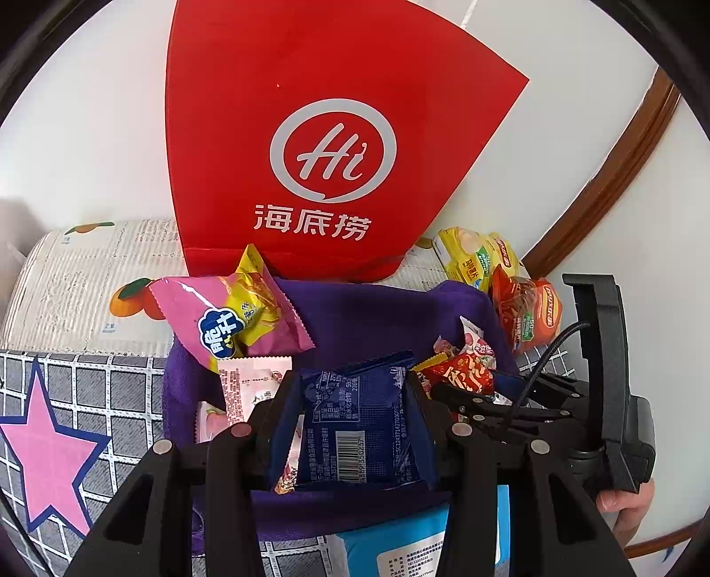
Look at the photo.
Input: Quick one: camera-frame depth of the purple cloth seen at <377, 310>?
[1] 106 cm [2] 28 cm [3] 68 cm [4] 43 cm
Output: [2] 28 cm
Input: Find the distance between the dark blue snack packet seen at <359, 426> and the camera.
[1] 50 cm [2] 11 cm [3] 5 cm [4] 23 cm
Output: [2] 11 cm
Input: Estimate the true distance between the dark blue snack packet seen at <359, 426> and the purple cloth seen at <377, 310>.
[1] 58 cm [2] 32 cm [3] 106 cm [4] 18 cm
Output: [4] 18 cm
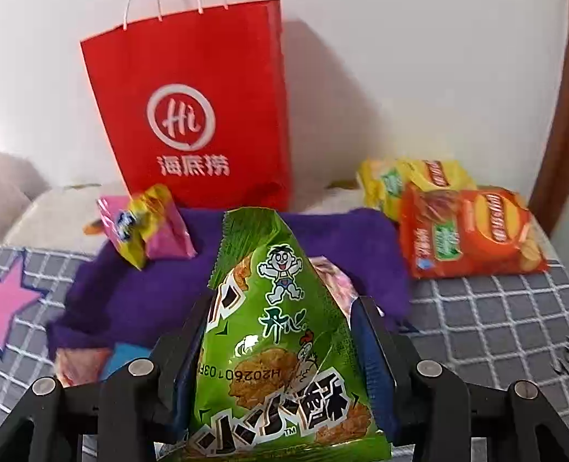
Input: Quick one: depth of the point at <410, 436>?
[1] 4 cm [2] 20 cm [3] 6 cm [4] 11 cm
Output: [3] 6 cm
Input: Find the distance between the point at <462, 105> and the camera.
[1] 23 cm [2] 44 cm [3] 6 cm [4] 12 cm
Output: [2] 44 cm
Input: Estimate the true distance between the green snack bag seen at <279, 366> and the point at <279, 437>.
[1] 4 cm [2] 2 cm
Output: [2] 2 cm
